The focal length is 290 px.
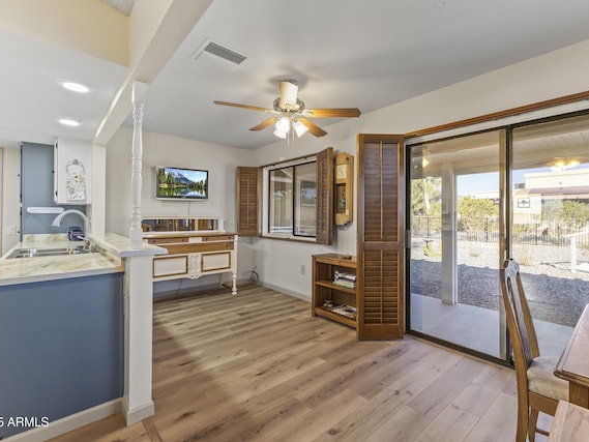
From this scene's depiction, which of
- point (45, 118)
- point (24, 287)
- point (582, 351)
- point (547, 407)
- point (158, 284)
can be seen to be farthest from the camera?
point (158, 284)

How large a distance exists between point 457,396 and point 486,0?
8.21 ft

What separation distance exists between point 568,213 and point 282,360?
2557mm

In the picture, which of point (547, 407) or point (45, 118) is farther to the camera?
point (45, 118)

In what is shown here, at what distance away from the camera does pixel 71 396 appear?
1748 mm

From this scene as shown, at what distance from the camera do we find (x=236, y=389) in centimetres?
208

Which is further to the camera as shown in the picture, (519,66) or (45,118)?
(45,118)

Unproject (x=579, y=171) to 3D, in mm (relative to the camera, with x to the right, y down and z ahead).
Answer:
(2108, -368, 2039)

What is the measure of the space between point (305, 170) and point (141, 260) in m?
3.14

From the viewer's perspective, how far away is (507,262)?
154cm

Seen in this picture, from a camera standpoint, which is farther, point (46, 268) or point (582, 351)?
point (46, 268)

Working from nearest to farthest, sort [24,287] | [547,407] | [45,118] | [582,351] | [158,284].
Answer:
1. [582,351]
2. [547,407]
3. [24,287]
4. [45,118]
5. [158,284]

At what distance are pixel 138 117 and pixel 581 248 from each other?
130 inches

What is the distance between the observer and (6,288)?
157 centimetres

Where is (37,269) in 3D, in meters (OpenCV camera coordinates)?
(-1.52, 0.29, 1.77)

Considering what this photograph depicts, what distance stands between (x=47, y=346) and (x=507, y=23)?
338cm

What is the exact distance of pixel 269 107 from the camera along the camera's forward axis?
3.20 meters

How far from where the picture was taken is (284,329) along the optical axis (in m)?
3.15

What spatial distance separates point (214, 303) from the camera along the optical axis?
13.4 feet

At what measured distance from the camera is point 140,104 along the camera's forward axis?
6.43ft

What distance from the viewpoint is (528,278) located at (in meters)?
2.29

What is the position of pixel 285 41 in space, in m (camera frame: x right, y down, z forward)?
(-0.06, -1.26, 2.03)

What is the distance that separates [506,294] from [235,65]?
2435mm
